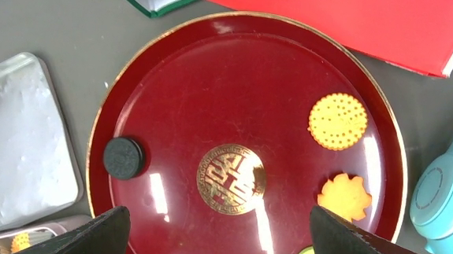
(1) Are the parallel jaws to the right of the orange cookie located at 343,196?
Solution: Nope
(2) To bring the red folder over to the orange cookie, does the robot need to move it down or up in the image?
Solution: Down
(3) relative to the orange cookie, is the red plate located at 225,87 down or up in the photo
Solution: Up
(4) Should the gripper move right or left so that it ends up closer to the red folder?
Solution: Right
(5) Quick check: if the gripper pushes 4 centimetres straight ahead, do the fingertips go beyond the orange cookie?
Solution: Nope
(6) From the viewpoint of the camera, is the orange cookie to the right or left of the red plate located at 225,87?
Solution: Right
